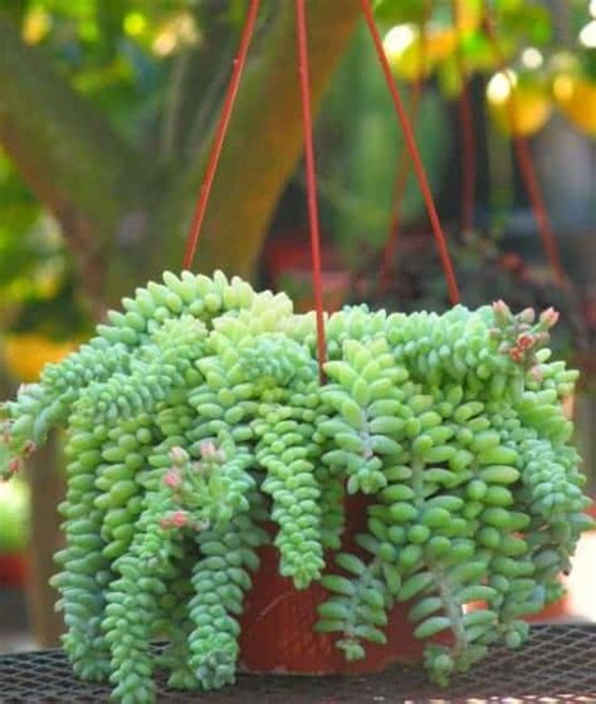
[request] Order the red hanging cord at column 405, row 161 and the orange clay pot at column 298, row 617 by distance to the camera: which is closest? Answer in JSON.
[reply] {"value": "orange clay pot"}
